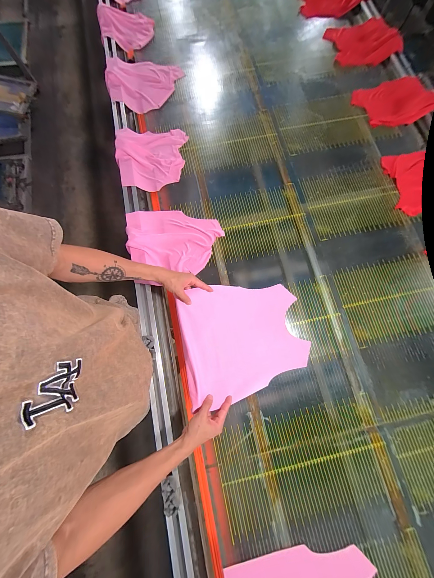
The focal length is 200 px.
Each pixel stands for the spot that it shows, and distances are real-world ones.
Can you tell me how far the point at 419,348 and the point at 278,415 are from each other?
51.9 cm

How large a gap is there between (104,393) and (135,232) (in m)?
0.568

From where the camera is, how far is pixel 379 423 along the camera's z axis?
620mm

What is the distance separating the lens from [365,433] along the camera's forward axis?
61.5 centimetres

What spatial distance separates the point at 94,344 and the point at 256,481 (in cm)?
62.1

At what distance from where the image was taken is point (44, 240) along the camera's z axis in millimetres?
341

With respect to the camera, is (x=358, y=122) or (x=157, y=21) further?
(x=157, y=21)

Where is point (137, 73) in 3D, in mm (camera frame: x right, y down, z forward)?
(-386, -1043, 979)

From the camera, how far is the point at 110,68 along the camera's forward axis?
982mm

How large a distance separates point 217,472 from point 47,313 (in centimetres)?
64.2

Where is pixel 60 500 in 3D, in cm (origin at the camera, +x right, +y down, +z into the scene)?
(-17.6, 23.8, 22.8)

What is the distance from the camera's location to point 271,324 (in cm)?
69.0

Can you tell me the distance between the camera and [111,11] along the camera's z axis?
107.4cm

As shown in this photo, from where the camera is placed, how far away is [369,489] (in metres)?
0.578

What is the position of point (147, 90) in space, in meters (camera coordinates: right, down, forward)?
(-0.346, -0.996, 1.015)

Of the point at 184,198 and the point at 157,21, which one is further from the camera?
the point at 157,21

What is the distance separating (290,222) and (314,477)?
0.829 meters

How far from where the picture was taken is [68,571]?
0.294 m

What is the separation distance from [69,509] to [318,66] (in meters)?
1.772

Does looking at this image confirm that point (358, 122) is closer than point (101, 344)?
No

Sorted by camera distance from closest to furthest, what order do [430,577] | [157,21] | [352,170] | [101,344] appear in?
[101,344]
[430,577]
[352,170]
[157,21]

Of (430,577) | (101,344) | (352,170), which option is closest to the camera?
(101,344)

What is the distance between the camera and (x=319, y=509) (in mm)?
560
